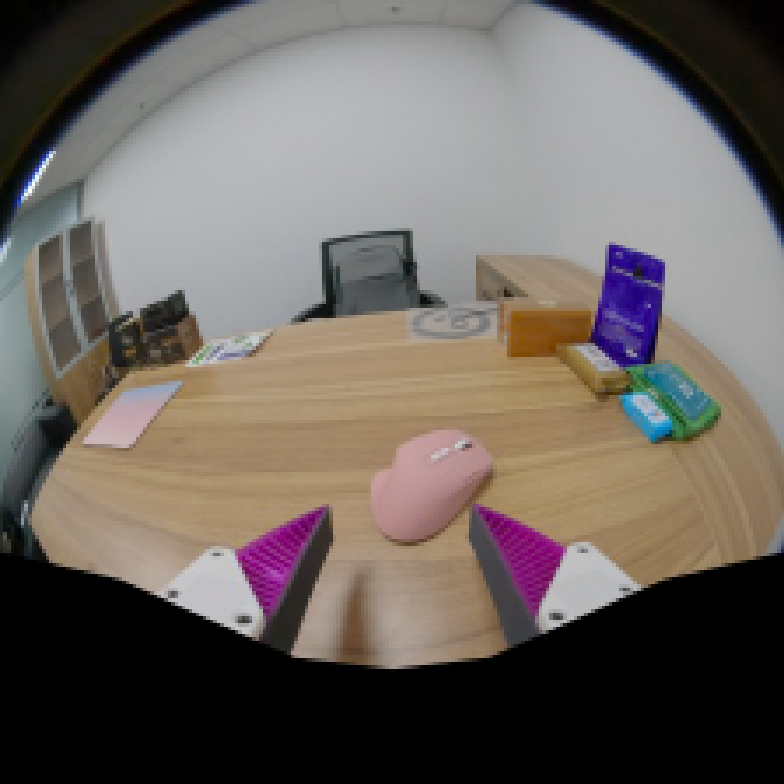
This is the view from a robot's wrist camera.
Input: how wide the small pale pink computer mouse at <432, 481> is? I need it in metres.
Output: 0.072 m
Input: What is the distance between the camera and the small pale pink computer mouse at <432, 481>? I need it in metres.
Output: 0.231 m
